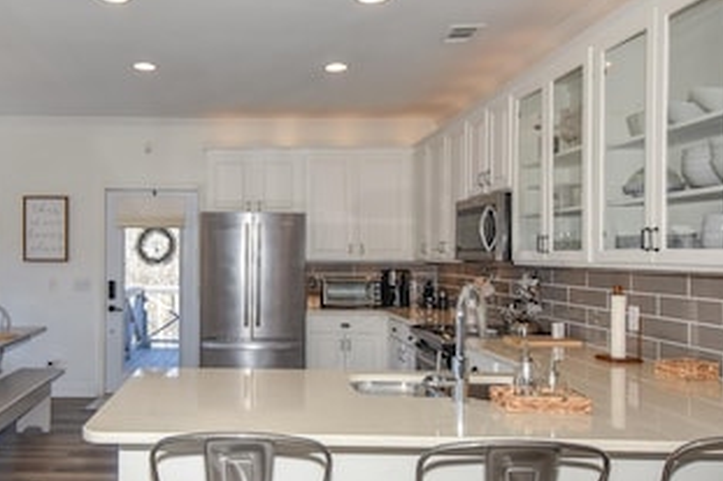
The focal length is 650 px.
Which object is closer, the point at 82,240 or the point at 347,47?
the point at 347,47

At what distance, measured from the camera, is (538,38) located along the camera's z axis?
4.12m

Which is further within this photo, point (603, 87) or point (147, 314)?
point (147, 314)

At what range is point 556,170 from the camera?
3.34 metres

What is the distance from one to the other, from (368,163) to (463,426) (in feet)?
13.6

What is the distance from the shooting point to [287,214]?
215 inches

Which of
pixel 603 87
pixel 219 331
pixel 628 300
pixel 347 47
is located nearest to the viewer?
pixel 603 87

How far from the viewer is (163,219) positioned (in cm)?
581

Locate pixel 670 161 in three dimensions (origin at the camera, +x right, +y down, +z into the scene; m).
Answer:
(1.01, -0.26, 2.48)

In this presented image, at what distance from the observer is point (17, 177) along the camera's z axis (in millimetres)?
5612

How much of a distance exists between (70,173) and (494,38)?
3.87m

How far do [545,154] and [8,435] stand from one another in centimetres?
403

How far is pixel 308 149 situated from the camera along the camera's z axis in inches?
227

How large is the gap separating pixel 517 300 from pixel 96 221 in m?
3.70

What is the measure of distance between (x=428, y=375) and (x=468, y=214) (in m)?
1.90

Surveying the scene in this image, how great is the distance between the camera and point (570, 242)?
3.18 meters

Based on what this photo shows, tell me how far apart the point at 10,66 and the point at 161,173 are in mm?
1941

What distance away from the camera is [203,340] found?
17.2 ft

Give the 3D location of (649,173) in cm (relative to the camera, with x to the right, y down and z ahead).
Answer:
(98, -23, 256)

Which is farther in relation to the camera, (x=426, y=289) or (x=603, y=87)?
(x=426, y=289)

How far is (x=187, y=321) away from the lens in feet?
19.2

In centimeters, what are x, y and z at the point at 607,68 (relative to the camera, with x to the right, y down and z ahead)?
(94, -68, 286)

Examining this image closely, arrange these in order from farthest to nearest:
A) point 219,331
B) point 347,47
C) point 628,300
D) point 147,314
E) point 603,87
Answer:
point 147,314
point 219,331
point 347,47
point 628,300
point 603,87
